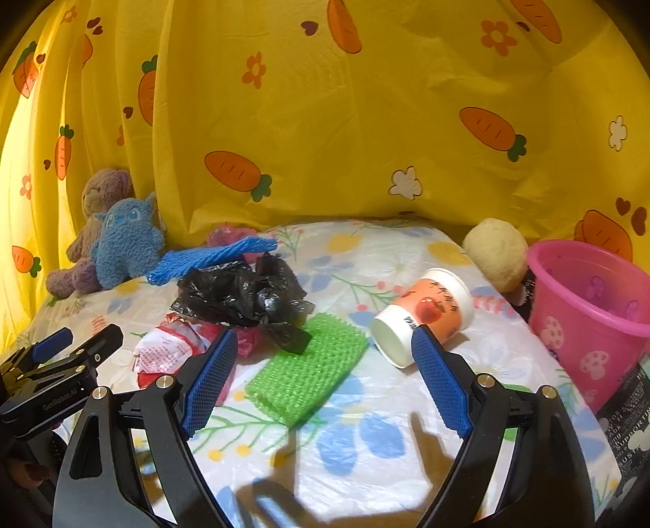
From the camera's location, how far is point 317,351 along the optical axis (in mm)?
204

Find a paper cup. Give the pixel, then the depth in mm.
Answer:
(427, 312), 191 mm

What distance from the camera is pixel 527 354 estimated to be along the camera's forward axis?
17.7cm

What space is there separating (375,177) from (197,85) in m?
0.427

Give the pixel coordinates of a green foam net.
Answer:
[308, 365]

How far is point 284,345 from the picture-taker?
19.2 centimetres

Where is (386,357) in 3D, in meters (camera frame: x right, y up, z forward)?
(0.060, -0.086, 0.220)

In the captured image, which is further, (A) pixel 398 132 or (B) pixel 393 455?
(A) pixel 398 132

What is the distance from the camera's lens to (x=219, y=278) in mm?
214

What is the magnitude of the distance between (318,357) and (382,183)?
32.0cm

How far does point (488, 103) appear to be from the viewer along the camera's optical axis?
346 mm

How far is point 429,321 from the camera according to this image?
18.8cm

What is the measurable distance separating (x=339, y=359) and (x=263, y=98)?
46.6 cm

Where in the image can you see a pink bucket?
[589, 316]

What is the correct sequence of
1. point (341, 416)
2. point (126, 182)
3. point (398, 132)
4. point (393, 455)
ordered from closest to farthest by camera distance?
point (393, 455)
point (341, 416)
point (398, 132)
point (126, 182)

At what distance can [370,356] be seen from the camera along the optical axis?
226 millimetres

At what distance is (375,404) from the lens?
0.177 meters

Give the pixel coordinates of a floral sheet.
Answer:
(366, 429)

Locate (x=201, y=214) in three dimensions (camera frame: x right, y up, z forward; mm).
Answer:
(-257, 109, 480)

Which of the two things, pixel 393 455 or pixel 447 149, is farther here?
pixel 447 149

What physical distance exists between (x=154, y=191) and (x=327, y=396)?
55.3cm
